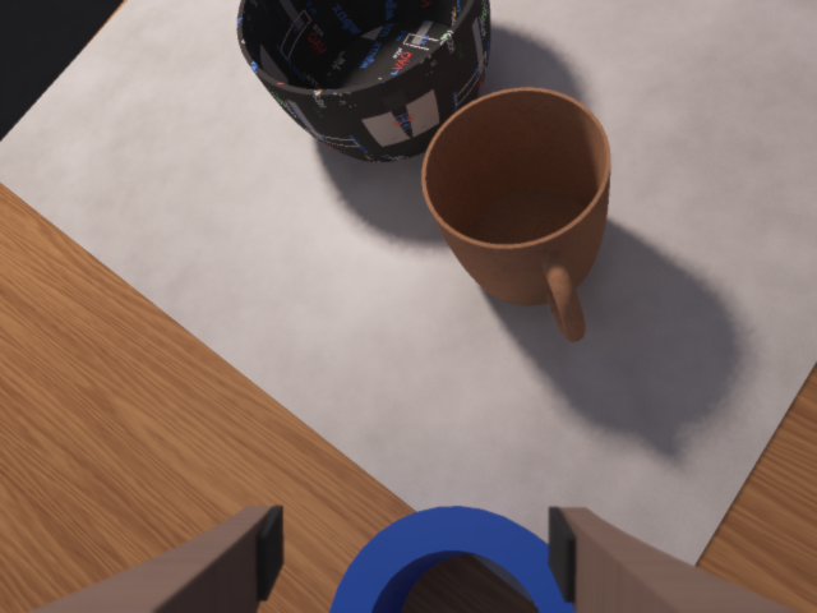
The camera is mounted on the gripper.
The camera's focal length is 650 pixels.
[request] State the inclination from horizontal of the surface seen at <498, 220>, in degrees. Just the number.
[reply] 0
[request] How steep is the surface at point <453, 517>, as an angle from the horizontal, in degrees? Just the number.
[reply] 0
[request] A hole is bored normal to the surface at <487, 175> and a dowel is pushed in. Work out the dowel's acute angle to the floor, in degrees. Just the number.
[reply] 6
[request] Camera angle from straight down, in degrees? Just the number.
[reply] 27
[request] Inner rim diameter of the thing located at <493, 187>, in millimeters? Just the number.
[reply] 82
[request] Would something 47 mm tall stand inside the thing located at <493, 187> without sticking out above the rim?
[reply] yep
